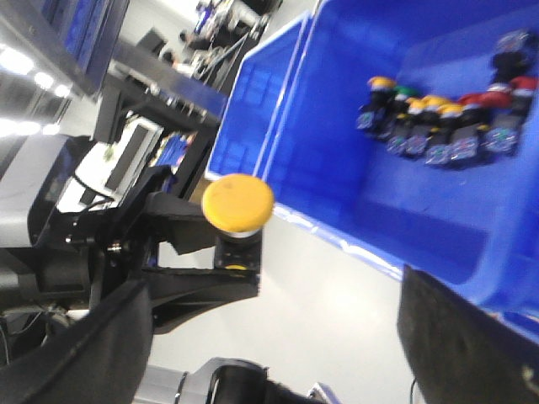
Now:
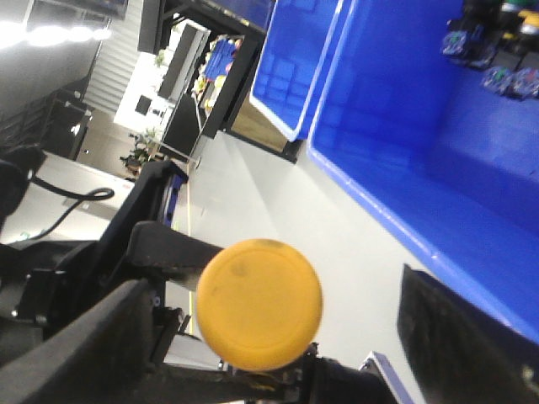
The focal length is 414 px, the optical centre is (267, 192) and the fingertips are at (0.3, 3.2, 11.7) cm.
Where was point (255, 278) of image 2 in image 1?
[237, 189]
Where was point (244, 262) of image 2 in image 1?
[230, 182]
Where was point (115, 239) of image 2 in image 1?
[129, 206]
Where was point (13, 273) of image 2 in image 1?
[59, 223]
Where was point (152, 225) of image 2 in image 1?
[158, 193]
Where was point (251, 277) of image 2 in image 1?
[235, 188]
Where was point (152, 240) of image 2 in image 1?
[160, 201]
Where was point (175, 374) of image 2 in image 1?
[180, 272]
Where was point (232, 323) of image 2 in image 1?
[225, 208]
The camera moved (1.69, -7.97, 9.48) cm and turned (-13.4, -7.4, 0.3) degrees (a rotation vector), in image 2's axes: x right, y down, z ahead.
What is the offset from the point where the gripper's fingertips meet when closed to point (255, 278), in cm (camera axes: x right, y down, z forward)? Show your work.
Same point in image 1: (237, 189)
Lens distortion: small
Without the rotation = (237, 189) rotated by (13.4, 7.4, -0.3) degrees = (290, 90)
Parallax in y = 90 − 278 = -188 px
Pixels from centre = 90 − 192 = -102 px
Depth = (focal length × move down − pixels from centre × move ahead) ÷ parallax = (414 × (-7.97) − (-102) × 9.48) ÷ (-188) = (-3299.58 − (-966.96)) ÷ (-188) = -2332.62 ÷ (-188) = 12.4 cm
Right of the camera = (x − centre x) × depth ÷ focal length = (255 − 267) × 12.4 ÷ 414 = -0.4 cm
Down from the camera = (y − centre y) × depth ÷ focal length = (278 − 192) × 12.4 ÷ 414 = 2.6 cm
From the fingertips = (right, down, depth) − fingertips = (-0.4, 2.6, 12.4) − (0.3, 3.2, 11.7) = (-0.7, -0.6, 0.7) cm
Between the fingers? maybe
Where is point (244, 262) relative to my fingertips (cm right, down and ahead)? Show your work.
Same point in image 1: (230, 182)
Lens distortion: small
Without the rotation = (230, 182) rotated by (13.4, 7.4, -0.3) degrees = (283, 83)
Parallax in y = 83 − 262 = -179 px
Pixels from centre = 83 − 192 = -109 px
Depth = (focal length × move down − pixels from centre × move ahead) ÷ parallax = (414 × (-7.97) − (-109) × 9.48) ÷ (-179) = (-3299.58 − (-1033.32)) ÷ (-179) = -2266.26 ÷ (-179) = 12.7 cm
Right of the camera = (x − centre x) × depth ÷ focal length = (244 − 267) × 12.7 ÷ 414 = -0.7 cm
Down from the camera = (y − centre y) × depth ÷ focal length = (262 − 192) × 12.7 ÷ 414 = 2.1 cm
From the fingertips = (right, down, depth) − fingertips = (-0.7, 2.1, 12.7) − (0.3, 3.2, 11.7) = (-1.0, -1.1, 1.0) cm
Between the fingers? maybe
